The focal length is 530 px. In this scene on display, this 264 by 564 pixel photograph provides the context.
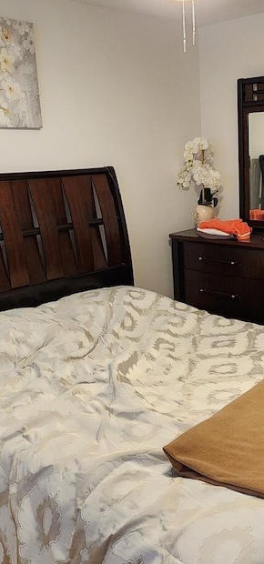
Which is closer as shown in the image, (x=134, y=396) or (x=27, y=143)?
(x=134, y=396)

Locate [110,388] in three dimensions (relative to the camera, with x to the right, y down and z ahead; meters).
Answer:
(-0.08, 0.42, 2.06)

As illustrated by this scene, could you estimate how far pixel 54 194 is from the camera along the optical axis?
2.91m

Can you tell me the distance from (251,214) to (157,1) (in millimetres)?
1450

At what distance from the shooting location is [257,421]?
64.7 inches

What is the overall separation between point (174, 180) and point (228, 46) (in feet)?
3.23

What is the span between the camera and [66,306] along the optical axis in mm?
2661

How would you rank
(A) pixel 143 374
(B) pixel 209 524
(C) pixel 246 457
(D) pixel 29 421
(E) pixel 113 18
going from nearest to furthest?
(B) pixel 209 524, (C) pixel 246 457, (D) pixel 29 421, (A) pixel 143 374, (E) pixel 113 18

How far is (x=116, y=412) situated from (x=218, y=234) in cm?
190

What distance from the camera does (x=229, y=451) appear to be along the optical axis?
1.48m

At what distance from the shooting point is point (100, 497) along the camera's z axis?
4.51 feet

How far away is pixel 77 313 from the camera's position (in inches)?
102

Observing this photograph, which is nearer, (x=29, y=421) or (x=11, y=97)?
(x=29, y=421)

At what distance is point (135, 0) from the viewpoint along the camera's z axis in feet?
9.82

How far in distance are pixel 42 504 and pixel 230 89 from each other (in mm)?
3073

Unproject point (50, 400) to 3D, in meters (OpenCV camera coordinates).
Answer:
(-0.29, 0.43, 1.96)

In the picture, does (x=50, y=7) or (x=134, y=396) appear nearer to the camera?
(x=134, y=396)

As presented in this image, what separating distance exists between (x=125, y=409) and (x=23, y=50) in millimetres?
1957

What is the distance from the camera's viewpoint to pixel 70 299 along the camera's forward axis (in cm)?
274

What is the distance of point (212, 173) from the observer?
366 centimetres

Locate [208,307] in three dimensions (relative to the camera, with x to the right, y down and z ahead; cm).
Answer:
(53, 18, 358)

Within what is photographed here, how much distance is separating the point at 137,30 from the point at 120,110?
0.53m

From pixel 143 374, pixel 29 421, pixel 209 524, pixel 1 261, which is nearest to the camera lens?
pixel 209 524
